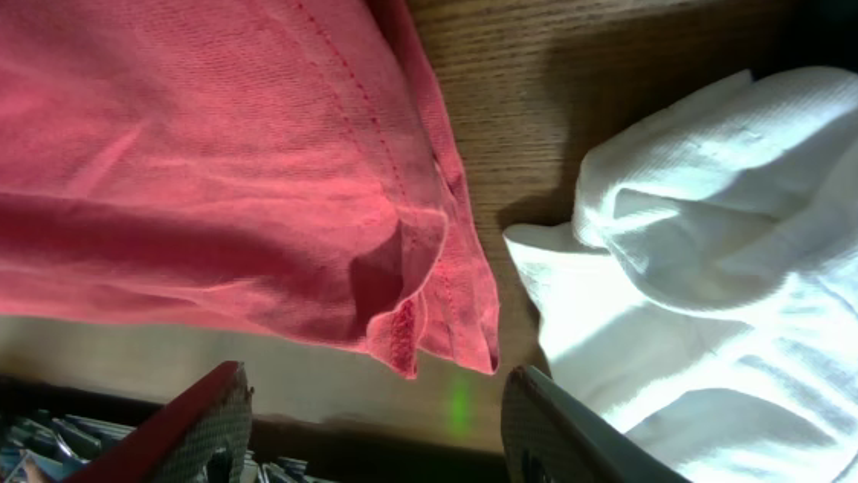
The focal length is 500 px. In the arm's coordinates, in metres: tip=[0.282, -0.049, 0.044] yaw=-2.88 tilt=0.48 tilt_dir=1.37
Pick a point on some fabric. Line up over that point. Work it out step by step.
Fabric: pixel (696, 286)
Going straight down, the gripper lands at: (415, 220)
Gap right in the image ≈ 0.057 m
Gap up in the image ≈ 0.014 m (as if seen from straight overhead; perspective puts the point's pixel below the landing spot)
Image right, in the arm's axes = (cos(yaw), sin(yaw)) = (cos(-2.88), sin(-2.88)) = (-0.966, -0.259)
Image up, in the arm's axes = (-sin(yaw), cos(yaw)) = (0.259, -0.966)
Move = gap right × image right + gap up × image up = 0.057 × (-0.966, -0.259) + 0.014 × (0.259, -0.966) = (-0.051, -0.028) m
Target = tip + move = (0.282, -0.049) + (-0.051, -0.028) = (0.231, -0.077) m
Length of the move = √((-0.051)² + (-0.028)²) = 0.058 m
Lined up already (within 0.02 m)? 0.058 ≥ 0.02, so no
